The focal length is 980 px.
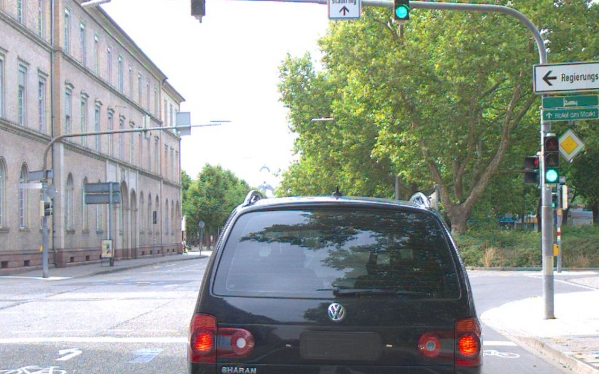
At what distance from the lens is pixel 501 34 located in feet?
122

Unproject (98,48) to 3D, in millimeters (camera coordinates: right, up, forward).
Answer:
(-11591, 7627, 57459)

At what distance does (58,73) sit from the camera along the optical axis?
4812cm

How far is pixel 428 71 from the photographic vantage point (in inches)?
1826

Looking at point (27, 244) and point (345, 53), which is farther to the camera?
point (27, 244)

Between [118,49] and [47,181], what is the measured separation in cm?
2494

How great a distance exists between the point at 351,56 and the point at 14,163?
585 inches

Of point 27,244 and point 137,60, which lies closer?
point 27,244

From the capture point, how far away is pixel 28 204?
144 feet

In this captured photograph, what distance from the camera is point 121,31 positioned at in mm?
61027

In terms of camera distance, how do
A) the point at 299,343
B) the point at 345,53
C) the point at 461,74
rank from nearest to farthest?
the point at 299,343 < the point at 461,74 < the point at 345,53

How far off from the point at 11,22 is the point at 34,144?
5.78 metres

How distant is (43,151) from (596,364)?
1518 inches

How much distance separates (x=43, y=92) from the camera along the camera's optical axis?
47233mm

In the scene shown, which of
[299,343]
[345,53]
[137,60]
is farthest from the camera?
[137,60]

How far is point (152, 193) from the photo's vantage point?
242 ft

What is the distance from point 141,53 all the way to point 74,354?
56.8 meters

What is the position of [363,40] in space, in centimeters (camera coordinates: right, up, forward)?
(262, 562, 3976)

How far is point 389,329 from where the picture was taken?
5.13 meters

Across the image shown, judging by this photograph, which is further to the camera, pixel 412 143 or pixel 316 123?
pixel 316 123

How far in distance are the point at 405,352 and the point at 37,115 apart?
139 feet

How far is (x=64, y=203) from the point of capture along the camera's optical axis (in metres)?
48.2

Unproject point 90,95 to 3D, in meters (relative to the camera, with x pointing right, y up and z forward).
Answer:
(-11.54, 4.78, 54.93)
